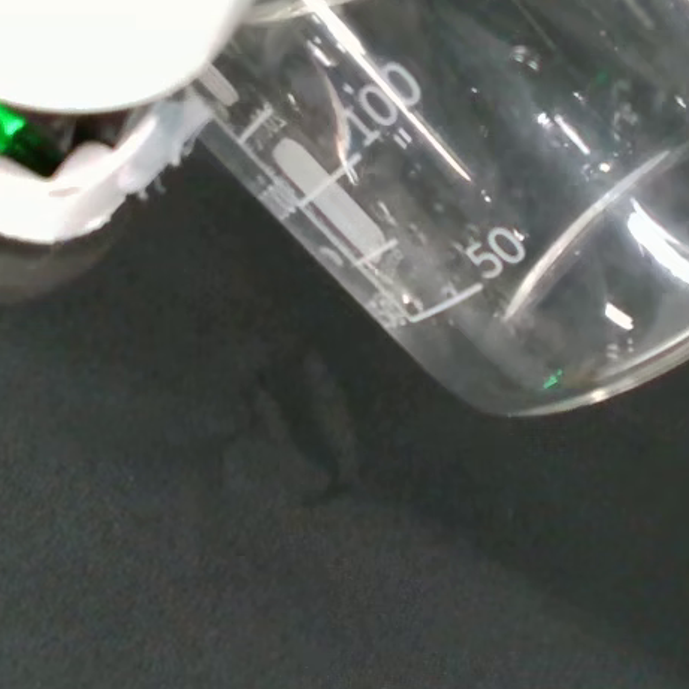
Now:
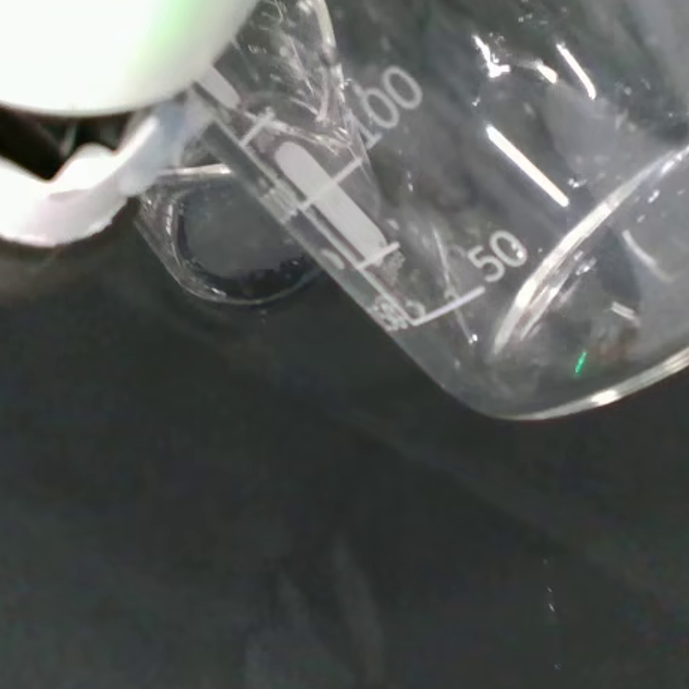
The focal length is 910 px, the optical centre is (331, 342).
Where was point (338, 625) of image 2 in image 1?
[313, 434]
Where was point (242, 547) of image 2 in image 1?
[218, 361]
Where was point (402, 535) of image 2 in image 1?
[377, 351]
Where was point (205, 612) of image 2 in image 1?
[182, 422]
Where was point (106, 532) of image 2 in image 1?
[73, 343]
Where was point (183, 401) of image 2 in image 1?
[148, 205]
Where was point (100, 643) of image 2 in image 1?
[76, 451]
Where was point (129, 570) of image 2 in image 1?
[100, 381]
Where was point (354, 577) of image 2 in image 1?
[330, 390]
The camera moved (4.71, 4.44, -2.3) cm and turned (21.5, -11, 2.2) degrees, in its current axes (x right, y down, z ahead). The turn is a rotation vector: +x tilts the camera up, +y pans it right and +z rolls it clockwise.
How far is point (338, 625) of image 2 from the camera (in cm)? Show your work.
In image 1: (313, 434)
Lens distortion: small
Corrected for the turn = (313, 434) rotated by (-21.5, 11, -2.2) degrees = (511, 814)
Shift in y = 814 − 625 = 189 px
Pixels from centre = 814 − 342 = 472 px
Depth = (focal length × move down − pixels from centre × move ahead) / shift = (910 × 4.44 − 472 × (-2.3)) / 189 = (4040.4 − (-1085.6)) / 189 = 5126 / 189 = 27.1 cm
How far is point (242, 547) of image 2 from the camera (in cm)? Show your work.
In image 1: (218, 361)
Lens distortion: small
Corrected for the turn = (218, 361) rotated by (-21.5, 11, -2.2) degrees = (401, 724)
Shift in y = 724 − 547 = 177 px
Pixels from centre = 724 − 342 = 382 px
Depth = (focal length × move down − pixels from centre × move ahead) / shift = (910 × 4.44 − 382 × (-2.3)) / 177 = (4040.4 − (-878.6)) / 177 = 4919 / 177 = 27.8 cm
